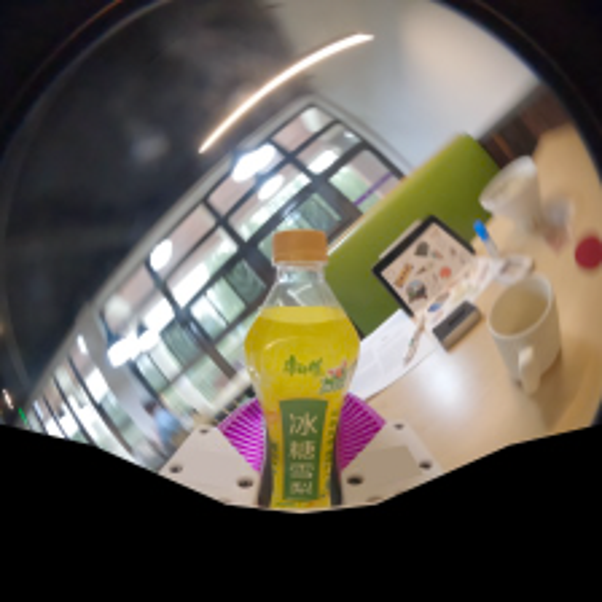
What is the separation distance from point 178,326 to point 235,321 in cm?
87.5

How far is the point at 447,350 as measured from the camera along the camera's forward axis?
0.301 m

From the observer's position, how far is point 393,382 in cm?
35.2

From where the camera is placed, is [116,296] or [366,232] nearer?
[366,232]

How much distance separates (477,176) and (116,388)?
4895mm

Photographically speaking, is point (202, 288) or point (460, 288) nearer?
point (460, 288)

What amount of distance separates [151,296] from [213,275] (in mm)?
1092

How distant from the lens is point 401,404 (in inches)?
11.31

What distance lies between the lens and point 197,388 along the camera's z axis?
10.184 feet

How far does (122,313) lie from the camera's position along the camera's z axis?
303.2cm

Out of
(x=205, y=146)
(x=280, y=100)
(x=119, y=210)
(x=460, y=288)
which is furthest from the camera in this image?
(x=280, y=100)

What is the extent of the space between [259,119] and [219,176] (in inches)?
39.76

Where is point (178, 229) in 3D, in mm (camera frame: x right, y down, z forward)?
(-1821, -1029, 3005)

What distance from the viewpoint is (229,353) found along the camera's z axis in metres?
3.158

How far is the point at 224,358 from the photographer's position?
316.6 centimetres

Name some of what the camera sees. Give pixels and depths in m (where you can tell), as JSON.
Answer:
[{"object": "counter", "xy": [471, 404], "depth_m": 0.181}, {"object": "green panel", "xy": [444, 184], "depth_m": 0.944}, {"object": "open laptop", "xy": [425, 264], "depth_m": 0.525}, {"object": "white cup", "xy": [522, 329]}, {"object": "bottle", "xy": [299, 377], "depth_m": 0.085}]

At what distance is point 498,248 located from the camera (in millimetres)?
358

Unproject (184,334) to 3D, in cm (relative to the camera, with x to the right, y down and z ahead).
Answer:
(-170.1, 50.1, 305.0)
